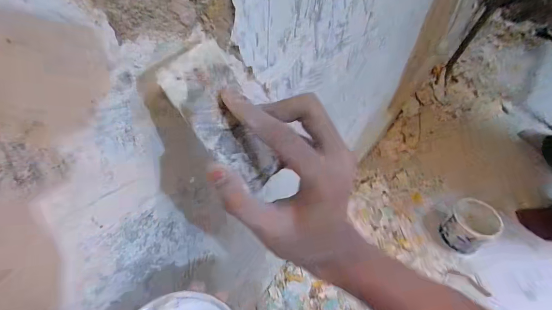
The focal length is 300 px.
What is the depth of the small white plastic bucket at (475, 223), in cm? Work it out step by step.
Opposite edges: (442, 242), (493, 207)
Real size ~ 15.8 cm
Size in the image = sqrt((493 - 442)**2 + (242 - 207)**2) = 62 px
Depth = focal length * real size / size in the image = 300 * 15.8 / 62 = 76.5 cm
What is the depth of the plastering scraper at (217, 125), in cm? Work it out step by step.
Opposite edges: (179, 49), (269, 178)
Real size ~ 10.3 cm
Size in the image = sqrt((269 - 179)**2 + (178 - 49)**2) = 157 px
Depth = focal length * real size / size in the image = 300 * 10.3 / 157 = 19.7 cm
